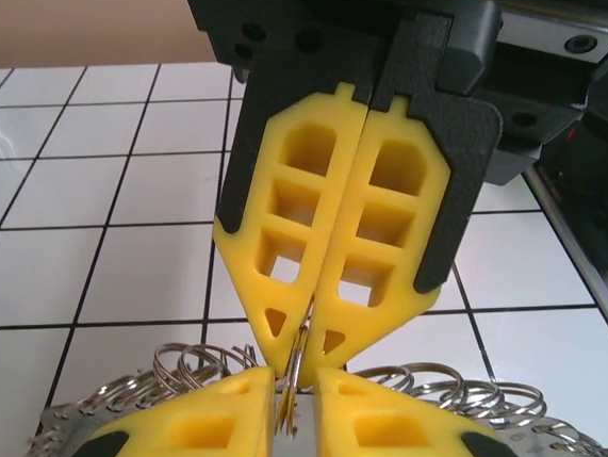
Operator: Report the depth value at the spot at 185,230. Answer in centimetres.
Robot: The spot at 185,230 sits about 37.3 cm away.
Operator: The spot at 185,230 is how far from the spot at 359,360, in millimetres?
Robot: It comes to 187 mm.
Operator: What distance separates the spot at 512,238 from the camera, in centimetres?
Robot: Its depth is about 37.1 cm.
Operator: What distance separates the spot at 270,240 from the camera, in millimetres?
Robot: About 99 mm from the camera.
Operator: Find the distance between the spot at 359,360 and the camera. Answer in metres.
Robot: I'd say 0.297 m.
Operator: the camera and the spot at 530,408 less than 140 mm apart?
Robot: no
